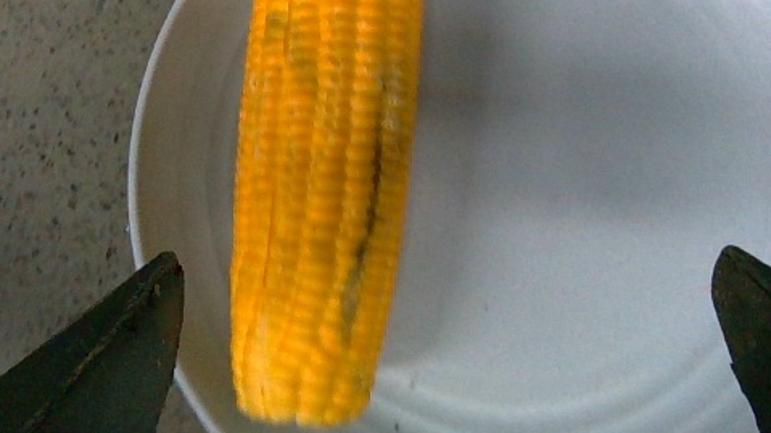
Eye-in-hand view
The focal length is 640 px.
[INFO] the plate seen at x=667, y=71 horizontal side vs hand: right
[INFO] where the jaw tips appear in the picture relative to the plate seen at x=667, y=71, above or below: below
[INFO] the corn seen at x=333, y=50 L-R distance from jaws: 0.023 metres to the left
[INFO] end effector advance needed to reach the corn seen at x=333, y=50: 0.073 metres
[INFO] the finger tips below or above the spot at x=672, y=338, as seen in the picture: above
